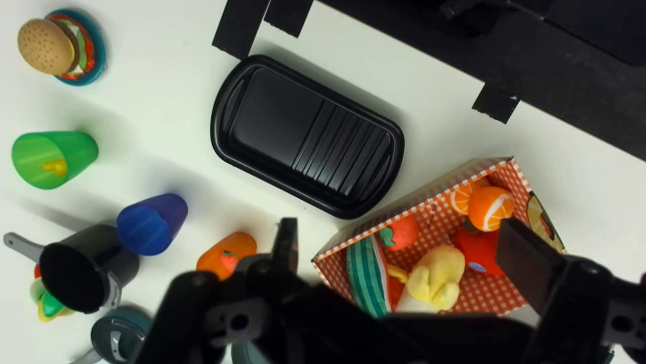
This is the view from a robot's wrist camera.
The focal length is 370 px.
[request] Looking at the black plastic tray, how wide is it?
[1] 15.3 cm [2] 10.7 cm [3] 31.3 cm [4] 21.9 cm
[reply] [1]
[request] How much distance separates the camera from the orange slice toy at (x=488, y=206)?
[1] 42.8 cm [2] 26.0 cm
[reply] [1]
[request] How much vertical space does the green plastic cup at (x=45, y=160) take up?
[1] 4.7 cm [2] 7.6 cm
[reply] [2]
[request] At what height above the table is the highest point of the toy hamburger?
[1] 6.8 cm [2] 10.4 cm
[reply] [1]
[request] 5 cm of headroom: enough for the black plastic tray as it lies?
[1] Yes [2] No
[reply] [1]
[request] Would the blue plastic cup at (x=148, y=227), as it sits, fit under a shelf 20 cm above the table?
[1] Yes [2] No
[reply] [1]
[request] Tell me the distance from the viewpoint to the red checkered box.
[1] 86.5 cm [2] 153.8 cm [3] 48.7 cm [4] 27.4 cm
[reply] [3]
